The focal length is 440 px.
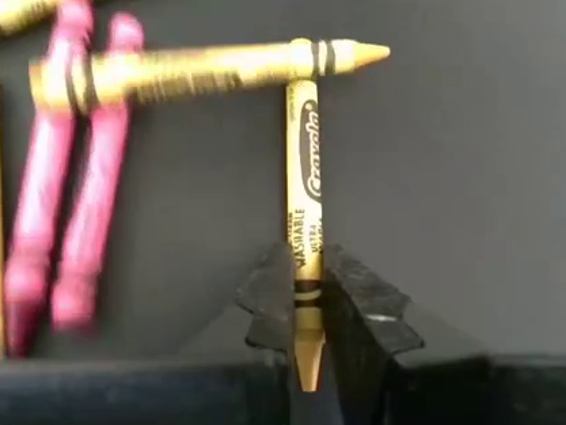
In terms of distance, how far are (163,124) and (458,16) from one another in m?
0.096

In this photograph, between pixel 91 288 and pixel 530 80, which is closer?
pixel 91 288

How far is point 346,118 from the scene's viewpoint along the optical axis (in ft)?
0.394

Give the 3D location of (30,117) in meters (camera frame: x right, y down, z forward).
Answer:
(-0.062, -0.023, 0.105)

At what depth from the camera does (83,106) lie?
0.333 feet

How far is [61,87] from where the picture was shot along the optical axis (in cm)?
9.9

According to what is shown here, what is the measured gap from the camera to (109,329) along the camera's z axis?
0.314ft

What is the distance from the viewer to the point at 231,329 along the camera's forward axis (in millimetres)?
63

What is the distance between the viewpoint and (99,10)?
116 mm

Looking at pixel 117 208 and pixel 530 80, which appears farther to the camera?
pixel 530 80

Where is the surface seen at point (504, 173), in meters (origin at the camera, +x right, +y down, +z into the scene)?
(0.061, -0.011, 0.124)

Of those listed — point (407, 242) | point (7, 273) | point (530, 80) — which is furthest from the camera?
point (530, 80)

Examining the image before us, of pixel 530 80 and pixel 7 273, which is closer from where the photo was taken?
pixel 7 273

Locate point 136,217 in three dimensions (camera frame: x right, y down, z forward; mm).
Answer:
(-35, 1, 103)

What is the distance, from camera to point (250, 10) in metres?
0.124

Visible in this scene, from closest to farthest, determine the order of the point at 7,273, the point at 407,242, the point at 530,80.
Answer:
the point at 7,273, the point at 407,242, the point at 530,80

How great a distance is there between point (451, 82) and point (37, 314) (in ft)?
0.405

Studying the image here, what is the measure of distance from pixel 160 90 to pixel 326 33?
0.052 m

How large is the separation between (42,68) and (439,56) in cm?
10.8

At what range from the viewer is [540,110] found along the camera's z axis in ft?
0.434

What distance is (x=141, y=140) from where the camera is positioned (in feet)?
0.355

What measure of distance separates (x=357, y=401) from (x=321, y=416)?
2.9cm

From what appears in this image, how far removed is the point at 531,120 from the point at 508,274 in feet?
0.157
